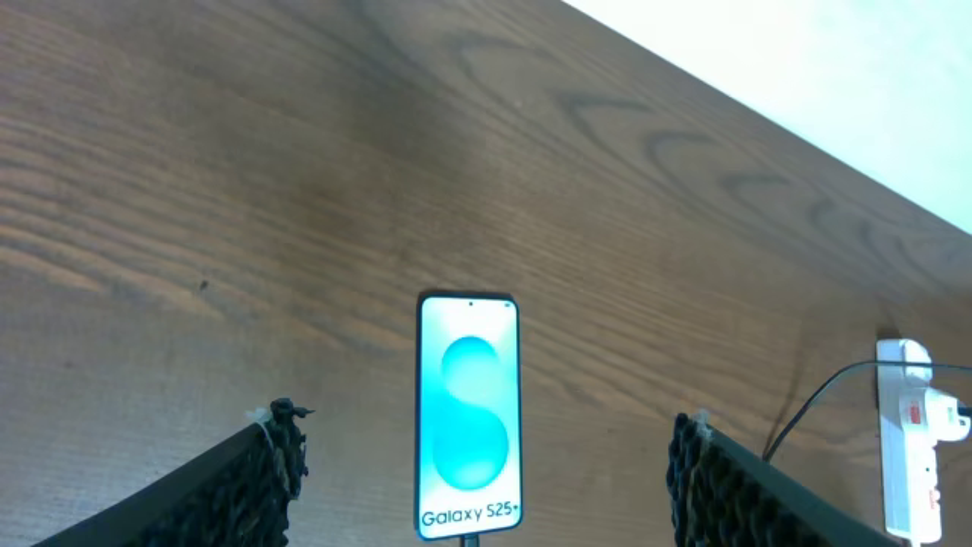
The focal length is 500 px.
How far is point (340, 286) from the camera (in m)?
0.322
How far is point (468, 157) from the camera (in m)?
0.379
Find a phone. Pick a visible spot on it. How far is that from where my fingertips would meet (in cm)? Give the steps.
Where the fingertips would meet: pixel (485, 448), depth ≈ 9.5 cm
Phone: pixel (467, 348), depth ≈ 34.2 cm
Ahead = object depth - fingertip depth = 34.2 - 9.5 = 24.7 cm
Right of the fingertips ≈ -1.5 cm
Down from the fingertips ≈ 1.8 cm
Distance = sqrt(ahead^2 + right^2 + down^2) = sqrt(24.7^2 + (-1.5)^2 + 1.8^2) = 24.8 cm
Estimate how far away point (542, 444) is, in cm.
36.1
